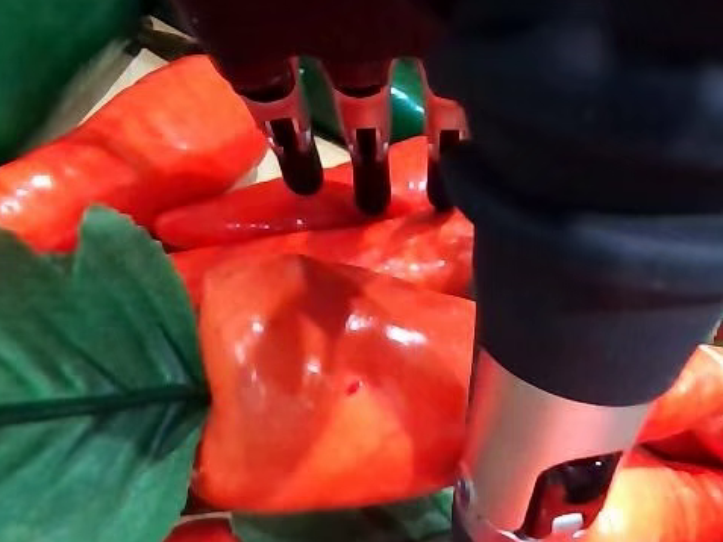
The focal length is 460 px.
| the spot at pixel 253,85 depth (from camera) (cm) | 11.2 |
| d(the spot at pixel 287,79, the spot at pixel 596,153) (cm) | 8.4 |
| the spot at pixel 249,448–the spot at pixel 173,318 distance (cm) | 3.6 |
| estimated depth of the spot at pixel 287,79 (cm) | 11.3 |
| measured distance the spot at pixel 378,453 to the spot at pixel 109,318 (cm) | 6.8 |
